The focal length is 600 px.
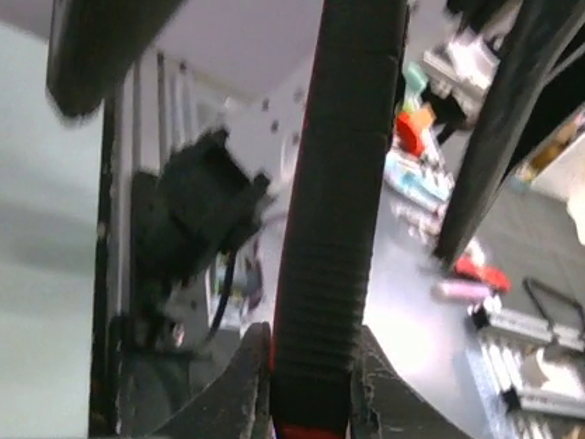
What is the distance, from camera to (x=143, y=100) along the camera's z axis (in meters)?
0.699

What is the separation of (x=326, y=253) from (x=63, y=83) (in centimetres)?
7.8

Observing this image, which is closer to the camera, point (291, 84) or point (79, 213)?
point (291, 84)

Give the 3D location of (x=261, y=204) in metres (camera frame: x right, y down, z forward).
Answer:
(-0.023, -0.011, 0.464)

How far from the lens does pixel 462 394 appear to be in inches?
28.05

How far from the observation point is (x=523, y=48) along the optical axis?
0.109 m

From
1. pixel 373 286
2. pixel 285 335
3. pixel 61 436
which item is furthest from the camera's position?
pixel 373 286

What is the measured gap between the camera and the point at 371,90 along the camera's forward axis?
0.382 ft

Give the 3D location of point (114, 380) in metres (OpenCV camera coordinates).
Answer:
(-0.139, 0.126, 0.470)

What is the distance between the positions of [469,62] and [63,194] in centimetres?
116.3

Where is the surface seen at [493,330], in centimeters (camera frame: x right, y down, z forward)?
(28.0, 15.4, 81.8)

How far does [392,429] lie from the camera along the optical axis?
0.078m

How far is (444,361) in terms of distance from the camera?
73.2 centimetres

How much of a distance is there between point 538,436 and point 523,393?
2.61 inches

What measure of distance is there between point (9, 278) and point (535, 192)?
384.3 centimetres

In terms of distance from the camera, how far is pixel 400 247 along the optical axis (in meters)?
0.828

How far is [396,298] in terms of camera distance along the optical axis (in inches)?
29.60

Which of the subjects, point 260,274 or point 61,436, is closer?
point 61,436

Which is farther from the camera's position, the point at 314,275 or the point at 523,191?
the point at 523,191

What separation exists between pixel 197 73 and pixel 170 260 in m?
0.349

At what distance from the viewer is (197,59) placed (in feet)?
2.567

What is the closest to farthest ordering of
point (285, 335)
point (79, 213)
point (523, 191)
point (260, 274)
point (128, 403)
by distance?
1. point (285, 335)
2. point (128, 403)
3. point (79, 213)
4. point (260, 274)
5. point (523, 191)

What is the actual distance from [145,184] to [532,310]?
2636 millimetres
